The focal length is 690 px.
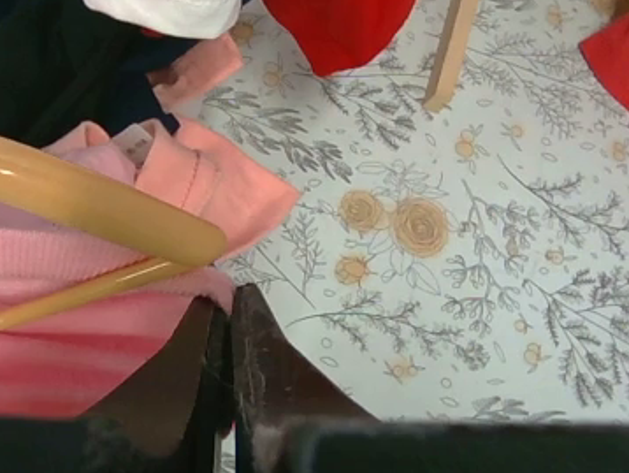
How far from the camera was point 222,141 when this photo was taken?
32.0cm

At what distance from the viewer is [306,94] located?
0.457m

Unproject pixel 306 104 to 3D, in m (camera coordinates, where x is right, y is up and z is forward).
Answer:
(-0.006, 0.087, 0.456)

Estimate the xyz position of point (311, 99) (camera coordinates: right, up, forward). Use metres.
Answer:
(-0.002, 0.091, 0.457)

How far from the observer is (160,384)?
90mm

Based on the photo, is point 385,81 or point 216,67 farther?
point 385,81

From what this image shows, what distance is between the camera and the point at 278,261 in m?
0.429

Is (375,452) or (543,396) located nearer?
(375,452)

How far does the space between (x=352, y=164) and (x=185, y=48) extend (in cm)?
16.6

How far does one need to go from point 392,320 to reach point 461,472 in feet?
1.347

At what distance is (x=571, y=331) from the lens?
1.548 ft

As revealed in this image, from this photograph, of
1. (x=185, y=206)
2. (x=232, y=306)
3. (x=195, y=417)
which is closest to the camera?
(x=195, y=417)

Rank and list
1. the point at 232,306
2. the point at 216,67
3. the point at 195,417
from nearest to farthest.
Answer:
the point at 195,417
the point at 232,306
the point at 216,67

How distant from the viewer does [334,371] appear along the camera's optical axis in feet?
1.393

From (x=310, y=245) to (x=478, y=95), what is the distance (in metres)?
0.165

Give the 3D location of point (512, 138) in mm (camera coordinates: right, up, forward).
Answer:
(135, 68, 491)

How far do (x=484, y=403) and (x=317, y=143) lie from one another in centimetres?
19.4

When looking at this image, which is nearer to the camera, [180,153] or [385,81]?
[180,153]

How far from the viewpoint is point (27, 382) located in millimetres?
164

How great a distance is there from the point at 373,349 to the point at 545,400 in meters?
0.117

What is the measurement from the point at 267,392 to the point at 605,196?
18.24 inches

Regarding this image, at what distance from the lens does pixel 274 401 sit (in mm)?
85

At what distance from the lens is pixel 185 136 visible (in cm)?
30.6
